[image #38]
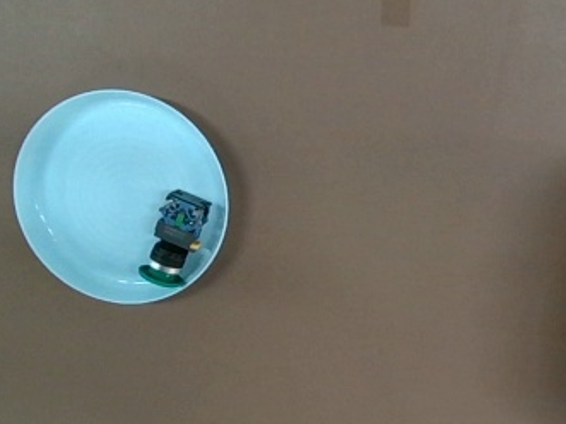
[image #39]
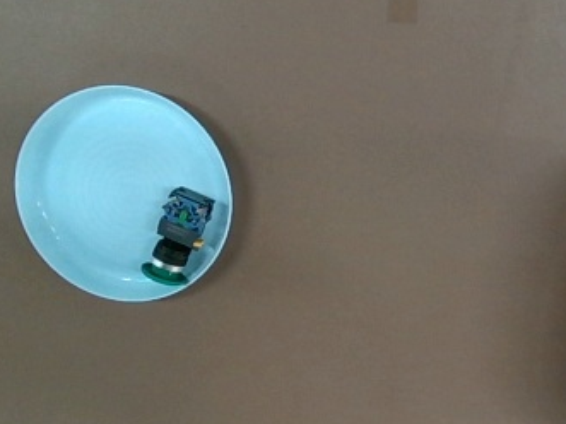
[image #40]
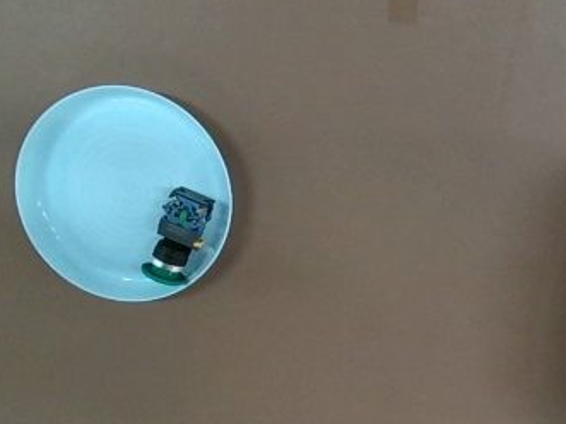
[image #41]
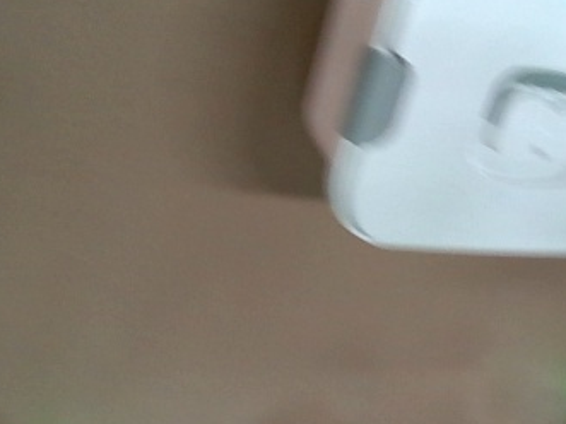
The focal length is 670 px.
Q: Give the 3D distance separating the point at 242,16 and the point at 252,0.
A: Roughly 1.5 cm in a straight line.
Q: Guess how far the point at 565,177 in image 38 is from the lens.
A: About 53.2 cm from the camera.
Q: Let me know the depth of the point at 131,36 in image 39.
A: About 56.3 cm.
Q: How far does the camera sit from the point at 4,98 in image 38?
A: Somewhere near 59.8 cm.
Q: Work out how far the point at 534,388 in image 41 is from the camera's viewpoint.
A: 97.0 cm from the camera.
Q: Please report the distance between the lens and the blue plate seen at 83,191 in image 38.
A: Roughly 59.8 cm from the viewpoint.
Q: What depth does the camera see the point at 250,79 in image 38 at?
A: The depth is 56.0 cm.
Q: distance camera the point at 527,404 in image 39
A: The depth is 57.3 cm.
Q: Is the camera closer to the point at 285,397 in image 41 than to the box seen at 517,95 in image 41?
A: nope
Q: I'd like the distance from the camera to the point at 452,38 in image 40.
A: It's about 52.0 cm away.
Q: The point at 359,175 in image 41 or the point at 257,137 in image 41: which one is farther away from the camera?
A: The point at 257,137 in image 41 is farther.
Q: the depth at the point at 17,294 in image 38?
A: Maybe 63.6 cm.
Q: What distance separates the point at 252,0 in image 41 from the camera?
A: 54.5 cm from the camera.
